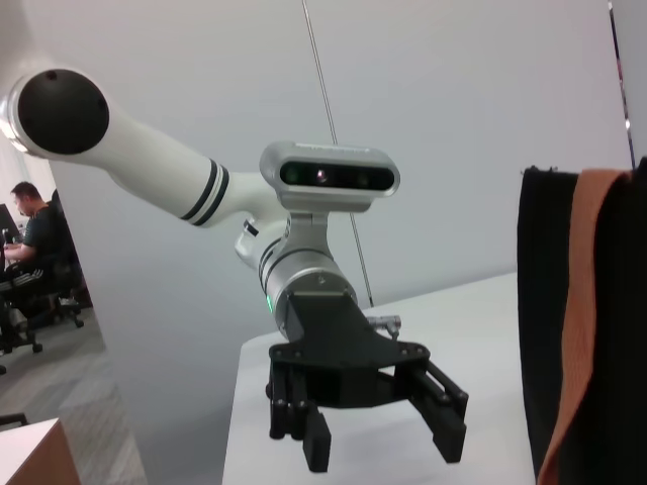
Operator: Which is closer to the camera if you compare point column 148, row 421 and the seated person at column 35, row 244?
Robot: point column 148, row 421
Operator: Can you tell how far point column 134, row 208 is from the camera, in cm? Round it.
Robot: 83 cm
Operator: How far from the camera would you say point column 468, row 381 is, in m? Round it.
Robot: 0.57 m
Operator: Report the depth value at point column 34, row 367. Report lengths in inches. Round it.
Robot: 141 in
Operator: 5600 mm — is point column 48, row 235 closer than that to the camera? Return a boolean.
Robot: true
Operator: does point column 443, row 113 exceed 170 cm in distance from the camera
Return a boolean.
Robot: false
